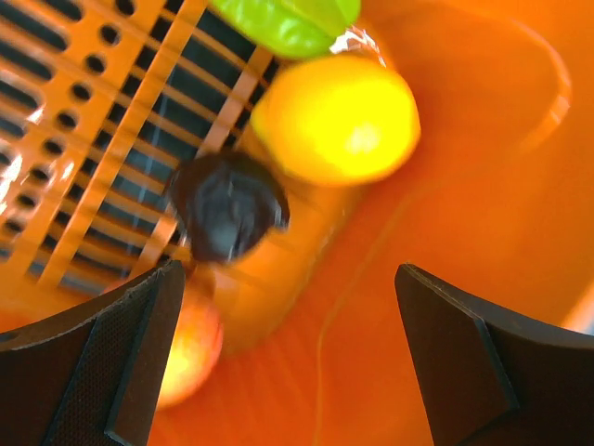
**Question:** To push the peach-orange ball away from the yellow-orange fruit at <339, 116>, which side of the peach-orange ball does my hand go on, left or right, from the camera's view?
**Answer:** Right.

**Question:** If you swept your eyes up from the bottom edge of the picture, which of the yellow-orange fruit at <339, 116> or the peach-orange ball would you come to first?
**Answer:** The peach-orange ball.

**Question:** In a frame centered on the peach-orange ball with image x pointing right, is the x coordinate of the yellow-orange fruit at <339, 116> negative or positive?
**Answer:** Positive.

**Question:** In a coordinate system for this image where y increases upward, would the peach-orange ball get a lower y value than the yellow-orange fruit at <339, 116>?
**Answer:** Yes.

